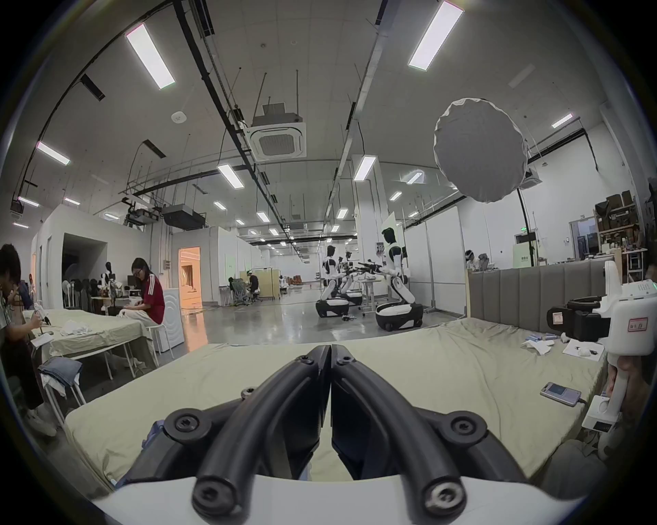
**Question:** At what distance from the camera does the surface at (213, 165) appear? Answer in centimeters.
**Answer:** 540.3 cm.

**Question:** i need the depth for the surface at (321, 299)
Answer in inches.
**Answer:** 165.1 in.

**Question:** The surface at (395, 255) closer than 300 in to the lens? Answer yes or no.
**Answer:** Yes.

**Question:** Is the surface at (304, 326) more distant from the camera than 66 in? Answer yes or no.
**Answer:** Yes.

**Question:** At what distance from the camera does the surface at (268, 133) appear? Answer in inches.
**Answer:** 104.2 in.

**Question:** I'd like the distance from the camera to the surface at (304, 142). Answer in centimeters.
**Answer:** 305.4 cm.

